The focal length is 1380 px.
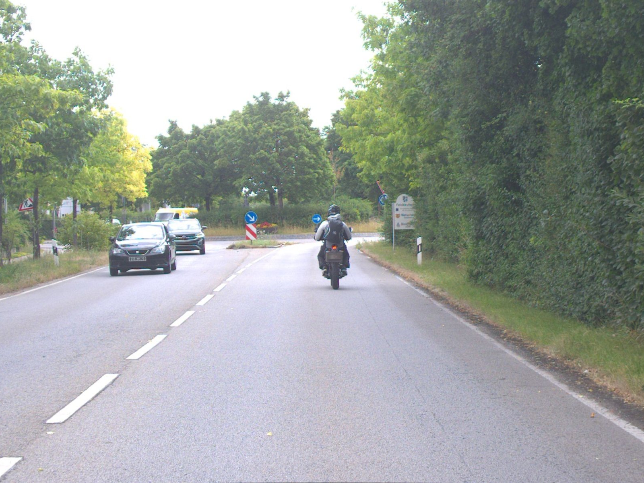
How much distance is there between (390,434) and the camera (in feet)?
31.8

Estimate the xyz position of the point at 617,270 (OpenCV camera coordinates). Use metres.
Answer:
(3.70, 0.36, 17.28)

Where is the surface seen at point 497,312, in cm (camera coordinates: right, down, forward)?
(270, 108, 2124)

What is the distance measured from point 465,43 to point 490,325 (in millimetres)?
4425

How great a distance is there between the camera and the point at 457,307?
23634 millimetres

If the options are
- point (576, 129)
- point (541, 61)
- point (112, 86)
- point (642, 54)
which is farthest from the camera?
point (112, 86)

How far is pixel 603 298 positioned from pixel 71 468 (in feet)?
36.7

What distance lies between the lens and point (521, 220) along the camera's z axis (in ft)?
76.9

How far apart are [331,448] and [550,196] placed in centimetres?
1245

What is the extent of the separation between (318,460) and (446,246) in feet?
129

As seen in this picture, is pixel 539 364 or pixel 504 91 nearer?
pixel 539 364

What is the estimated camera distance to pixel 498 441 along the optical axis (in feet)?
31.0

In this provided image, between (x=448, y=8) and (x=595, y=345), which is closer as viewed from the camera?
(x=595, y=345)

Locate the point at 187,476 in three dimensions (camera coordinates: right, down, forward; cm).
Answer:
(-79, 136, 805)

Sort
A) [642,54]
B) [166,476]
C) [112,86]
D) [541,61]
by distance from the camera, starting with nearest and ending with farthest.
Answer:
[166,476] → [642,54] → [541,61] → [112,86]

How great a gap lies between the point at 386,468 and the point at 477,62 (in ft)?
45.3

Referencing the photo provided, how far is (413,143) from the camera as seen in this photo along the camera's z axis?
41.2m

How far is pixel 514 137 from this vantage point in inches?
921

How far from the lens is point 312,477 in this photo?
8.16 metres

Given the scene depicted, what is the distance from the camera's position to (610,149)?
1608 centimetres

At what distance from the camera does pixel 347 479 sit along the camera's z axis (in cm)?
791

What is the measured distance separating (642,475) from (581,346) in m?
6.94
